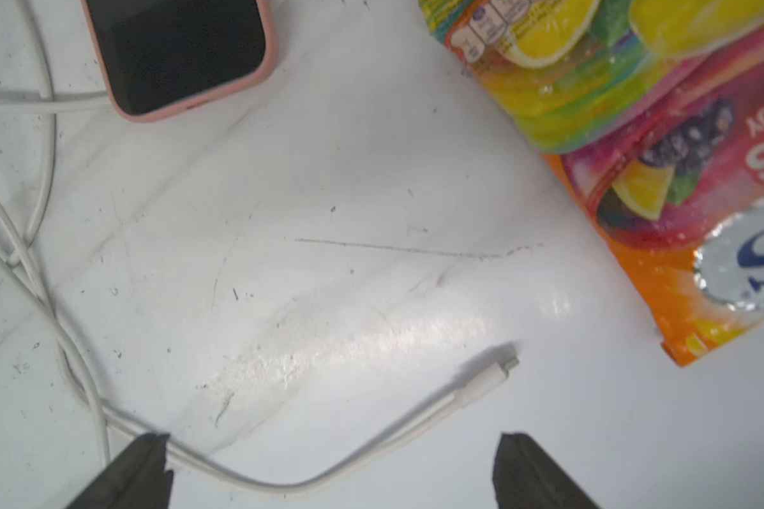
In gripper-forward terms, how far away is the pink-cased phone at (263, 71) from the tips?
around 0.107 m
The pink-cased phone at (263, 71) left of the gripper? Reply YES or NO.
YES
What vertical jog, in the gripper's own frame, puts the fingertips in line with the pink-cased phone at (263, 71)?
up by 0.059 m
